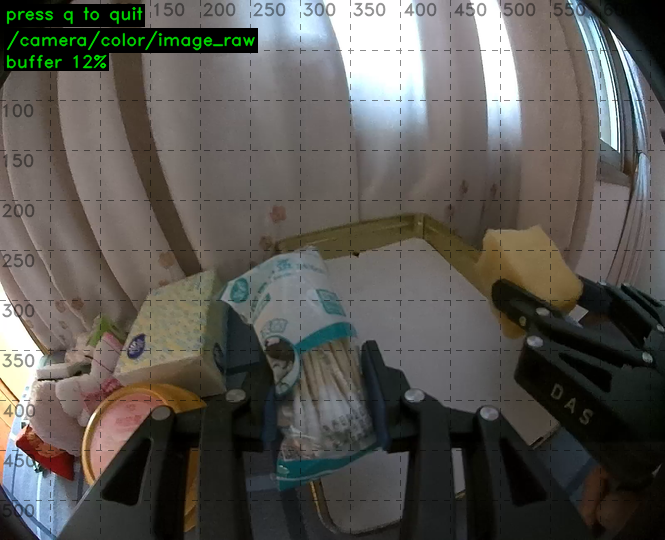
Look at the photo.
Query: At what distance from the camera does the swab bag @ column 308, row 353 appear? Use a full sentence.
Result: From the lens, the swab bag @ column 308, row 353 is about 93 mm away.
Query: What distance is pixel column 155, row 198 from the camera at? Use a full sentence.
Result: The camera depth at pixel column 155, row 198 is 206 mm.
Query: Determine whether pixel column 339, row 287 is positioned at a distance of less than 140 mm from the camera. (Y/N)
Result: N
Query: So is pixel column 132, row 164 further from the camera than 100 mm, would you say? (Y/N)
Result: Y
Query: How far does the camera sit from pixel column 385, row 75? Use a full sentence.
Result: The camera depth at pixel column 385, row 75 is 190 mm.
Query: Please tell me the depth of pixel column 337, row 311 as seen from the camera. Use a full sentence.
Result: Pixel column 337, row 311 lies at roughly 110 mm from the camera.
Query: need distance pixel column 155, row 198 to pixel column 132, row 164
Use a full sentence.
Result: Measured point to point, pixel column 155, row 198 and pixel column 132, row 164 are 46 mm apart.
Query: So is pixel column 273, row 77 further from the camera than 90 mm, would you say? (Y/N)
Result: Y
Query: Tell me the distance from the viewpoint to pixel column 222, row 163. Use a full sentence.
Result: In this image, the depth of pixel column 222, row 163 is roughly 211 mm.
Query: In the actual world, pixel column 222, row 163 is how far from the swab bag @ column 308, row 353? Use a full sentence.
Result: Taking depth into account, pixel column 222, row 163 and the swab bag @ column 308, row 353 are 207 mm apart.
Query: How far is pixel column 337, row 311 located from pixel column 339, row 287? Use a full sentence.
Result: The 3D distance between pixel column 337, row 311 and pixel column 339, row 287 comes to 164 mm.
